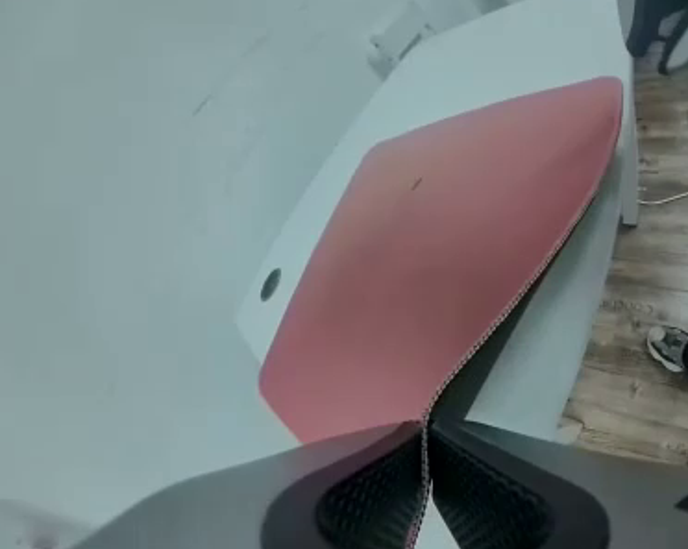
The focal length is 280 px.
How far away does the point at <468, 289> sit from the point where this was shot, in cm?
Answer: It's about 20.1 centimetres away.
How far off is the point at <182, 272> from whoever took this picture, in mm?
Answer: 649 millimetres.
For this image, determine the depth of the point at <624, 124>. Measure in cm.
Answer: About 14.9 centimetres from the camera.
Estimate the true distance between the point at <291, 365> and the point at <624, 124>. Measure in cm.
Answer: It comes to 44.3 centimetres.
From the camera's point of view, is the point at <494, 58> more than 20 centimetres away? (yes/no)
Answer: yes
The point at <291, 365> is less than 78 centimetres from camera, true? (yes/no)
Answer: yes
